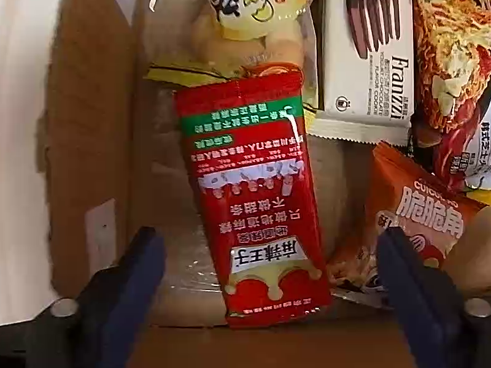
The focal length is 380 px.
**Question:** Working right-to-left across the frame, which of the white Franzzi wafer pack and the red packet located at <247, 159> gets handled last, the white Franzzi wafer pack or the red packet located at <247, 159>?
Options: the red packet | the white Franzzi wafer pack
**Answer:** the red packet

**Question:** Suppose a caption reads 'the red packet located at <247, 159> appears on the right side of the white Franzzi wafer pack'. Is the caption correct?
Options: no | yes
**Answer:** no

**Question:** Using screen coordinates where y increases downward, is the dy needed to move a cursor from the white Franzzi wafer pack to the red packet located at <247, 159> negative or positive?
Options: positive | negative
**Answer:** positive

